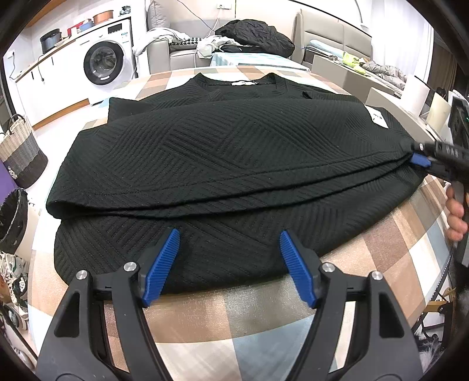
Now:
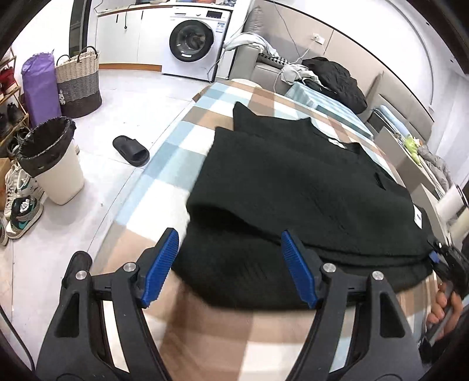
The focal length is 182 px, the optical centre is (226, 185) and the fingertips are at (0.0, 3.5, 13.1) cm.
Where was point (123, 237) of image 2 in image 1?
[35, 259]
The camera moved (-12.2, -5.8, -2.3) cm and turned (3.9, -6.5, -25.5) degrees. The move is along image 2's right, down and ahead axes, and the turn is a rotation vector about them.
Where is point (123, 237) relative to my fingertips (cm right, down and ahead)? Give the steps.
Same point in image 1: (35, 259)
Lens distortion: too large to triangulate
Depth ~ 14.4 cm
Right of the camera ~ -9.5 cm
Down from the camera ~ 4.8 cm
From the fingertips = (right, down, depth) - fingertips = (-9.5, 4.8, 14.4) - (0.0, 3.5, 13.1) = (-9.5, 1.3, 1.3) cm
Would the fingertips close on that exact spot? no
